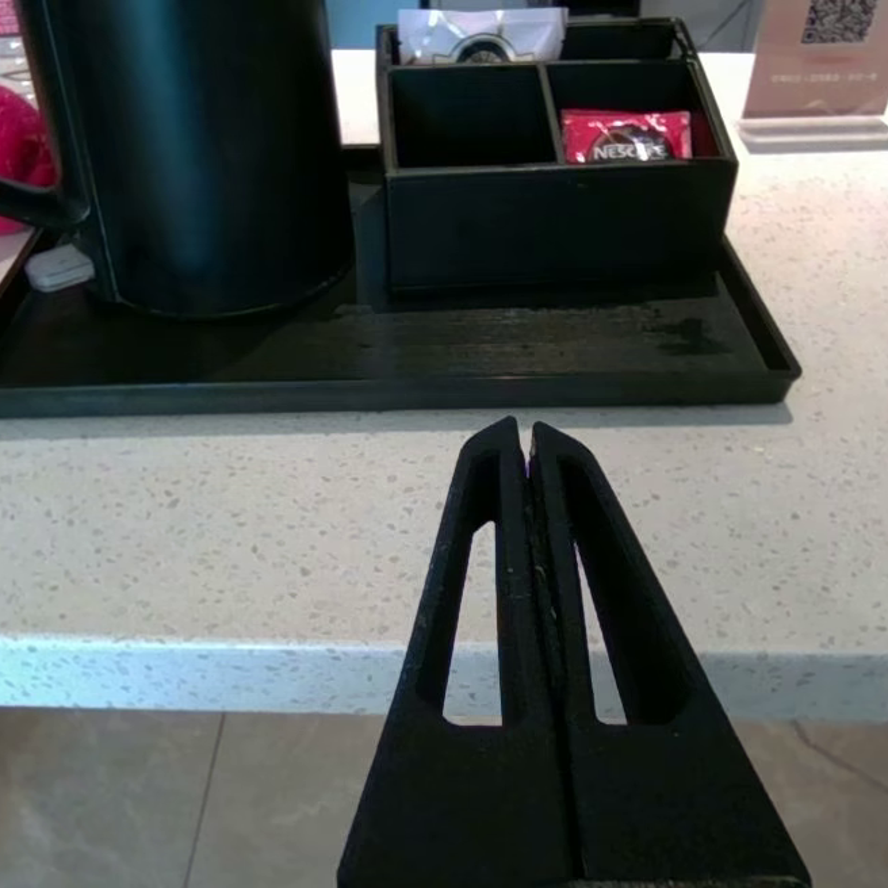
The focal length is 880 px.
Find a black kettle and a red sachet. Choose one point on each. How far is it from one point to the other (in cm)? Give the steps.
Black kettle: pixel (180, 83), depth ≈ 34.5 cm
Red sachet: pixel (607, 137), depth ≈ 45.0 cm
Difference across the image ≈ 18.9 cm
Depth difference = 45.0 − 34.5 = 10.5 cm
Total distance = √(difference across the image² + depth difference²) = √(18.9² + 10.5²) = 21.6 cm
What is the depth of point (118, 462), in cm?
35.2
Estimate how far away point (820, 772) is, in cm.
116.1
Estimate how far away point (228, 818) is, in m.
1.134
